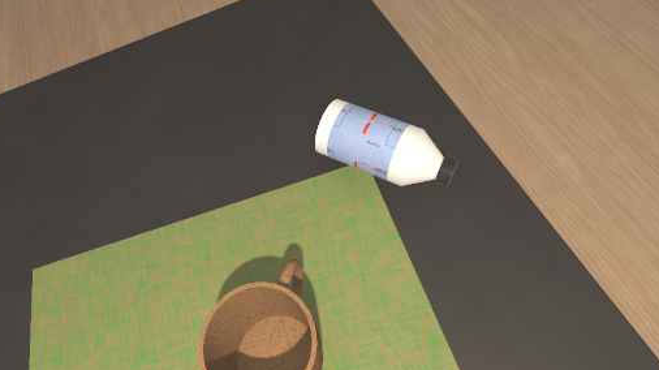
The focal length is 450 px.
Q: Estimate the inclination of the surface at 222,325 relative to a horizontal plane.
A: 89 degrees
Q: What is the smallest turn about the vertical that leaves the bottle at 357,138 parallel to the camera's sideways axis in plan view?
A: 28 degrees
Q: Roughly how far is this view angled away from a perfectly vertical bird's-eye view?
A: 28 degrees
